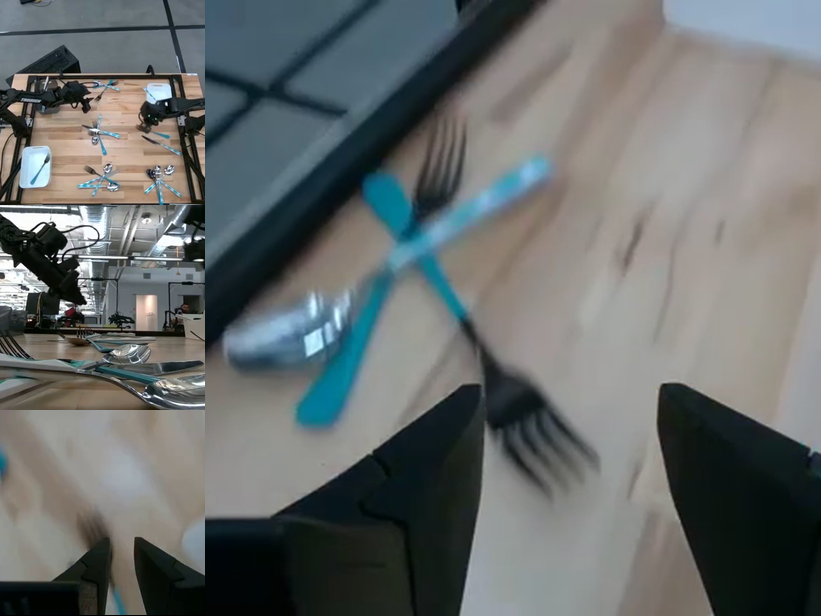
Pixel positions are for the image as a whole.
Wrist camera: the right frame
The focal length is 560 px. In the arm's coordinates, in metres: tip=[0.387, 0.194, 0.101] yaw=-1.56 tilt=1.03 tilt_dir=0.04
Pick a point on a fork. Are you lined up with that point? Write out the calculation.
Fork: pixel (525, 411)
Going straight down, the gripper lands at: (567, 556)
Offset right in the picture ≈ -0.014 m
Offset up in the picture ≈ 0.054 m
Picture right, in the arm's axes = (cos(yaw), sin(yaw)) = (cos(-1.56), sin(-1.56)) = (0.011, -1.000)
Picture up, in the arm's axes = (-sin(yaw), cos(yaw)) = (1.000, 0.011)
Move = offset right · picture right + offset up · picture up = -0.014 · (0.011, -1.000) + 0.054 · (1.000, 0.011) = (0.054, 0.015) m
Goal = tip + move = (0.387, 0.194) + (0.054, 0.015) = (0.441, 0.209) m
Length of the move = √(0.054² + 0.015²) = 0.056 m
Lined up (within 0.02 m)? 0.056 ≥ 0.02, so no
